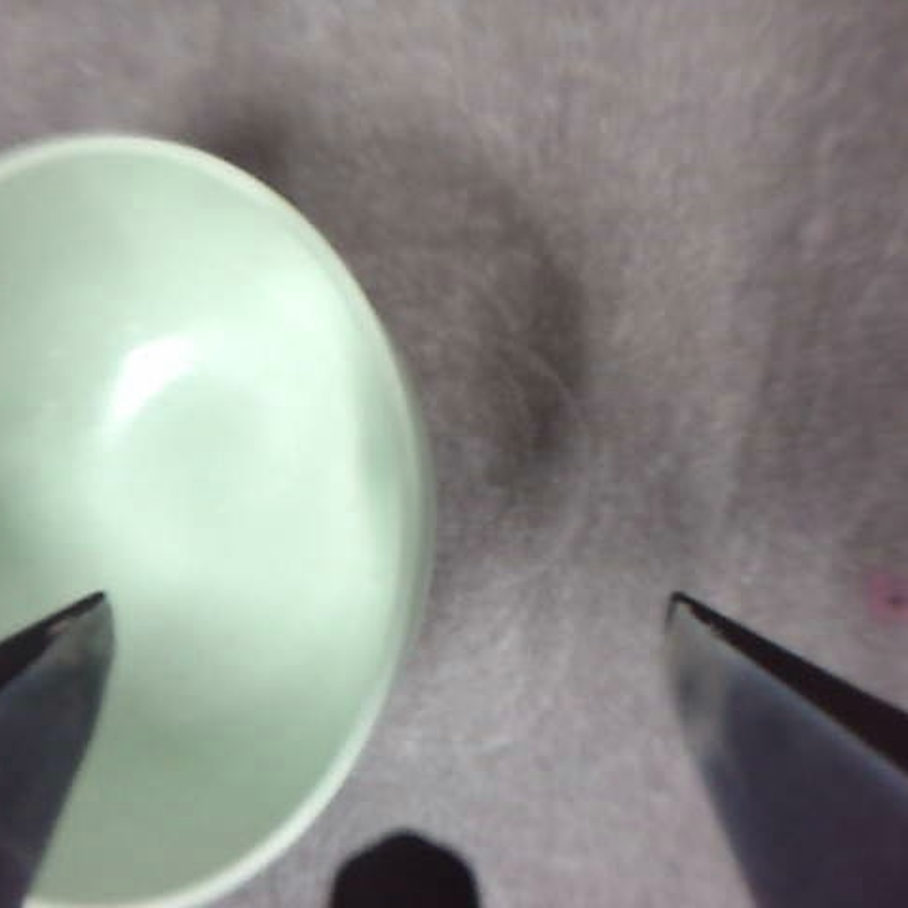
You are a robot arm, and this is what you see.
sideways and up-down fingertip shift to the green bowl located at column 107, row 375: 6.7 centimetres left, 1.5 centimetres up
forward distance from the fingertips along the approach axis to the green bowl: 8.0 centimetres
